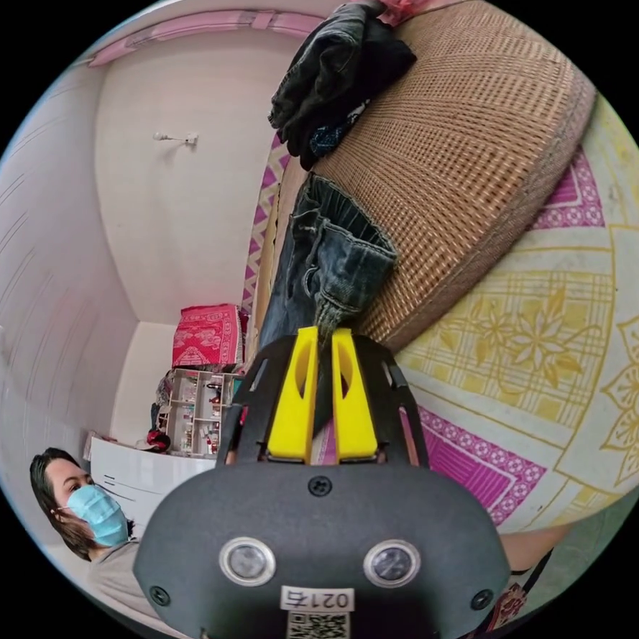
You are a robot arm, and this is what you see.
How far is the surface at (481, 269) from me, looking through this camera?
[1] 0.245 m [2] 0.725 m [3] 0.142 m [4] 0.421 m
[3]
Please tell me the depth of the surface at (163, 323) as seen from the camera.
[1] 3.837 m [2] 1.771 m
[1]
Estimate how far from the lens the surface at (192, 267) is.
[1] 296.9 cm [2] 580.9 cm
[1]
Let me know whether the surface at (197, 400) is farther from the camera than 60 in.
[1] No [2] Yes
[2]
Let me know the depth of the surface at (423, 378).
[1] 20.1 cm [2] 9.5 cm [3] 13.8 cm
[1]
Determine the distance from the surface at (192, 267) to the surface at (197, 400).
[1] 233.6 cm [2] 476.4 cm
[1]
